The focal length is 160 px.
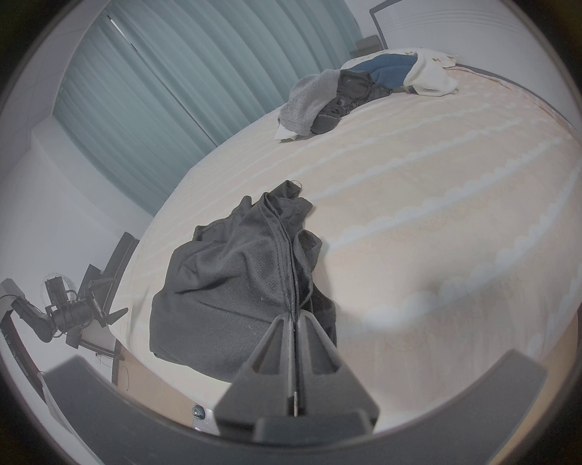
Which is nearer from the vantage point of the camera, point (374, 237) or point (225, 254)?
point (374, 237)

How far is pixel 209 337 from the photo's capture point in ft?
0.440

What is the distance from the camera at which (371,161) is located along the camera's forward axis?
0.603ft

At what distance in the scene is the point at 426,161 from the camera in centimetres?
13.9

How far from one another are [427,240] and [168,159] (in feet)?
6.949

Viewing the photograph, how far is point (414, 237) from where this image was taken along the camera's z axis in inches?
4.29

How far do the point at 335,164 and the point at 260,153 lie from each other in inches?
10.98

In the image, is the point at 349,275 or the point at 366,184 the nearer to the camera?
the point at 349,275

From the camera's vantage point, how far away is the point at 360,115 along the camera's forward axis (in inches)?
11.04

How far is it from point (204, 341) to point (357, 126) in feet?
1.341

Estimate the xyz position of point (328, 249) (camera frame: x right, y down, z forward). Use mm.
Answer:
(35, 15, 145)

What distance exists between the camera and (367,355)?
0.268ft

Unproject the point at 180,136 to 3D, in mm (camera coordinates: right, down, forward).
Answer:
(-1105, -972, 1225)

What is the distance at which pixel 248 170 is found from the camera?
36.8 cm

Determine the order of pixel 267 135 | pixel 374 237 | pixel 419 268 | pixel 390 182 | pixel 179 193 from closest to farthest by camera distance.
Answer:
pixel 419 268
pixel 374 237
pixel 390 182
pixel 267 135
pixel 179 193

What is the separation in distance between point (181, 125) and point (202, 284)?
175.5 cm

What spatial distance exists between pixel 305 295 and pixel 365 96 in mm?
482

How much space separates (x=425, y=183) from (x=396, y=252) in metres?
0.089

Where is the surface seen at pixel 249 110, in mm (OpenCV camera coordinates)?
(-373, -1096, 1173)

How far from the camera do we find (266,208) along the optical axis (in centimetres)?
18.1

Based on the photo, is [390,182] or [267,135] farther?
[267,135]

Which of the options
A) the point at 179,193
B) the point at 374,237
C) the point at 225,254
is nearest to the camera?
the point at 374,237

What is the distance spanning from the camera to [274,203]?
0.626 ft
